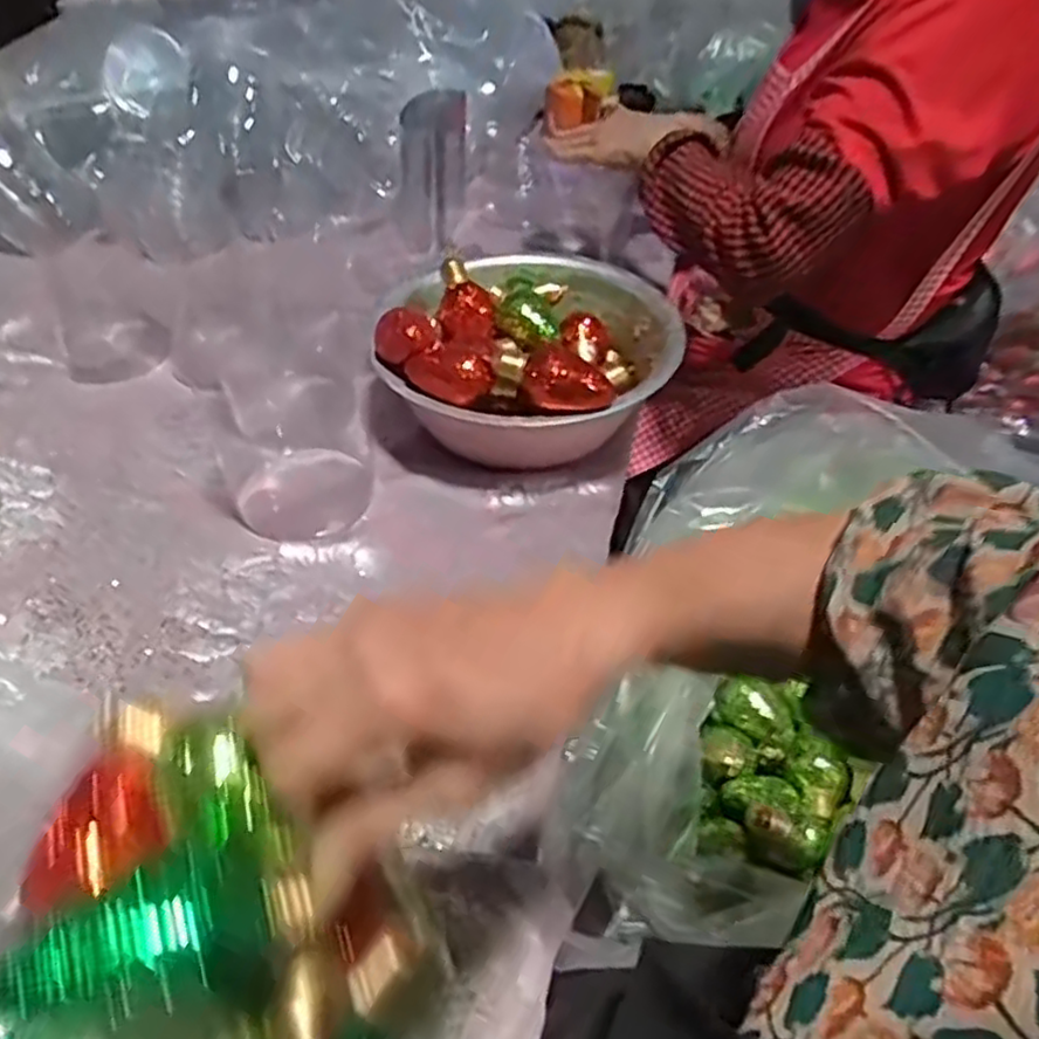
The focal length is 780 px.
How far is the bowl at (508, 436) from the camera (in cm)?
74.7
